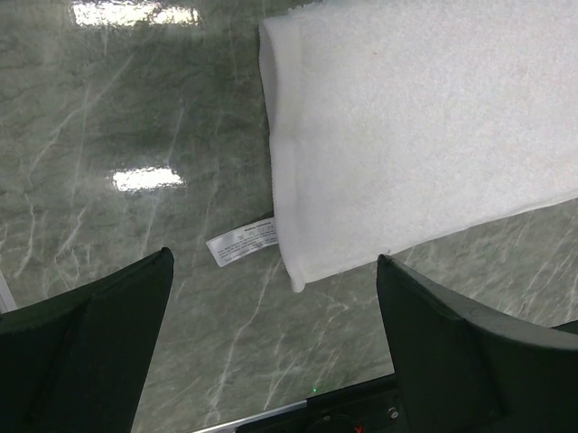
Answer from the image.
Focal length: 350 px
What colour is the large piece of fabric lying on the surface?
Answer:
White
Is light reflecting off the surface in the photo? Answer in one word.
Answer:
Yes
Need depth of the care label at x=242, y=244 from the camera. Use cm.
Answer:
Roughly 28.1 cm.
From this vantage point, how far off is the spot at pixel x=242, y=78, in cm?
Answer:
Roughly 22.9 cm.
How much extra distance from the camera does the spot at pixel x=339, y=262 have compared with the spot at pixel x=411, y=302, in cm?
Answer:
Roughly 20.9 cm.
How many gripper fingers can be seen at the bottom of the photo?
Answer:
Two gripper fingers
